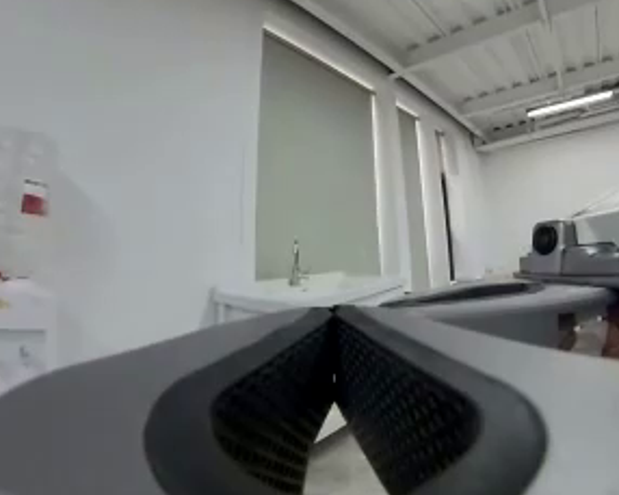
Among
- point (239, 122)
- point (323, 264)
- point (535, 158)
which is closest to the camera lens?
point (239, 122)

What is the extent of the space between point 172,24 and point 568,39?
3854mm

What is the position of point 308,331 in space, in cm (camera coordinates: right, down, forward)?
(0.0, 2.6, 10.5)

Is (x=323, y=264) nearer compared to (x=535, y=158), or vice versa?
(x=323, y=264)

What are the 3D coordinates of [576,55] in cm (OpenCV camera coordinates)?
(321.6, -204.4, 267.0)

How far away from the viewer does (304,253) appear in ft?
7.34

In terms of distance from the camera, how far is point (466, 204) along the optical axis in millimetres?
4415

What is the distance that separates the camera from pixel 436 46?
261.2 cm

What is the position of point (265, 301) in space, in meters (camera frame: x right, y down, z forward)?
(-0.182, 0.227, 1.403)

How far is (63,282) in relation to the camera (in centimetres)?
117.3

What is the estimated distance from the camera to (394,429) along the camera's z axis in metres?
0.08

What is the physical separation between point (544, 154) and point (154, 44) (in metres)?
5.45

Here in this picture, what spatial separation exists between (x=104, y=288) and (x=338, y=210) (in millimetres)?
1692

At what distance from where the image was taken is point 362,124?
111.63 inches

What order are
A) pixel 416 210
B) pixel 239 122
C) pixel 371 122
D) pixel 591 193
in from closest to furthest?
pixel 239 122 < pixel 371 122 < pixel 416 210 < pixel 591 193

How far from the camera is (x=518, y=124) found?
4441 mm

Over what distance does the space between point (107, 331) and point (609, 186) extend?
590.1 cm

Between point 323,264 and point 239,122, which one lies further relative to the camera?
point 323,264

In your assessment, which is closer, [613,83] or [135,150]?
[135,150]

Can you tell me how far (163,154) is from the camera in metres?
1.46

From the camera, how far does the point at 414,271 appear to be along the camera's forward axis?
346.5 cm

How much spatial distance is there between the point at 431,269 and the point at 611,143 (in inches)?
137.89

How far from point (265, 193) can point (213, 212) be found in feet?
1.36
